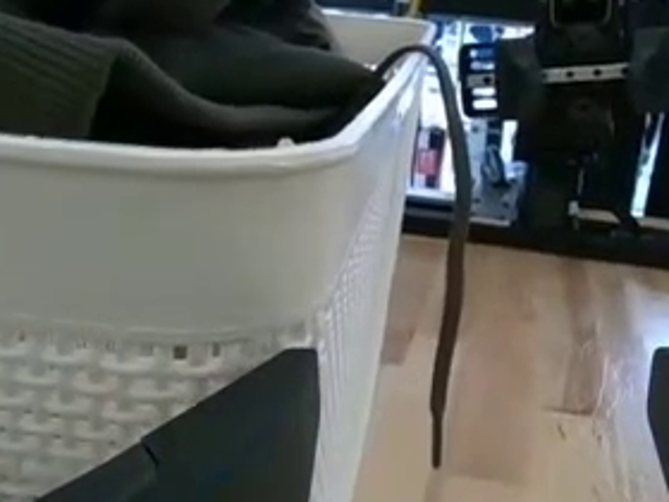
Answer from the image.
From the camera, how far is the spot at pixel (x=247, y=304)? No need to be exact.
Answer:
approximately 12 cm
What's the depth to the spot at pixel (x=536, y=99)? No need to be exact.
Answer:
approximately 59 cm
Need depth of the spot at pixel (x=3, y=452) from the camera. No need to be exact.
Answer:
approximately 14 cm
